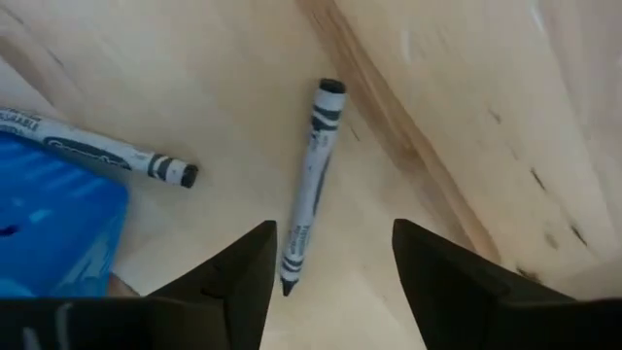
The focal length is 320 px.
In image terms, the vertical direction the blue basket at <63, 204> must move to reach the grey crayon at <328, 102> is up.
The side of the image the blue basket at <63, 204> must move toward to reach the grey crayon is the right.
